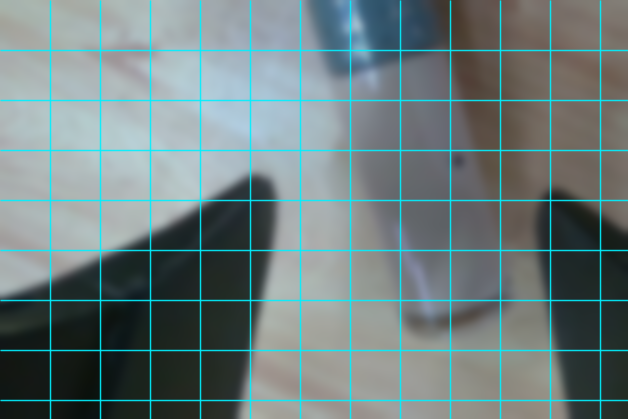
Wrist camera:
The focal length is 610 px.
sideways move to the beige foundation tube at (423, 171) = right by 0.005 metres
